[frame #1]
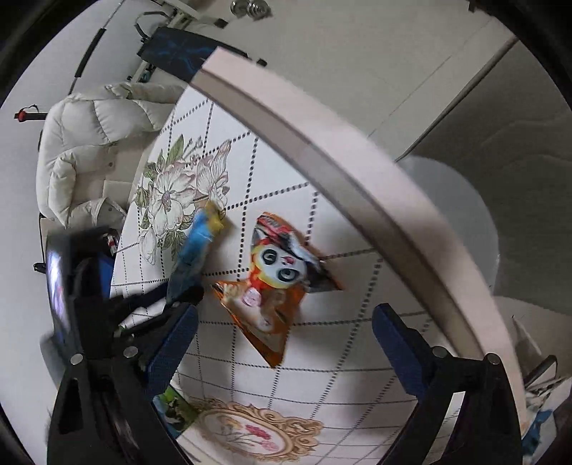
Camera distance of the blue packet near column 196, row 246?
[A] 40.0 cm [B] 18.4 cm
[B]

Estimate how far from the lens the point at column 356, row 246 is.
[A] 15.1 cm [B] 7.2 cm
[A]

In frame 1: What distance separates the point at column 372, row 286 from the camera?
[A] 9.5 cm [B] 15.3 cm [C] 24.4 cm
[B]

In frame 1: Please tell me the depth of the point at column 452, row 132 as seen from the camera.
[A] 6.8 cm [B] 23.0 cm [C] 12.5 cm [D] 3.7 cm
[B]

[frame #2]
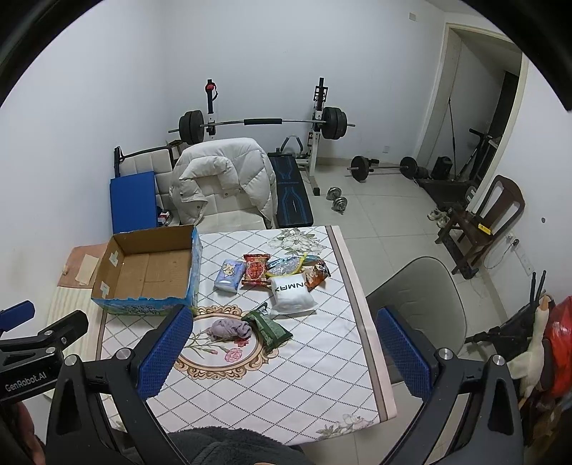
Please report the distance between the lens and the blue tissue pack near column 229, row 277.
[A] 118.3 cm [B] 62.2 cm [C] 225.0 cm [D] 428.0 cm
[B]

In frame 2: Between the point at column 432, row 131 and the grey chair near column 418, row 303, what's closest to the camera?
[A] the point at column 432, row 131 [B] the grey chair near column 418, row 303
[B]

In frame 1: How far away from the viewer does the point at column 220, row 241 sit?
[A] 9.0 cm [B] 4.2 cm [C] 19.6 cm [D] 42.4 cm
[C]

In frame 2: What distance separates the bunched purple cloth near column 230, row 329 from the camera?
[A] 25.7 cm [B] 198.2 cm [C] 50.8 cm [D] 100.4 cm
[C]

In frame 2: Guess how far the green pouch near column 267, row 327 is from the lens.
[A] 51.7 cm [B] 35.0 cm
[A]

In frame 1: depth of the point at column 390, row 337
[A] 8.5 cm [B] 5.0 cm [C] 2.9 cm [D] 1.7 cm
[A]

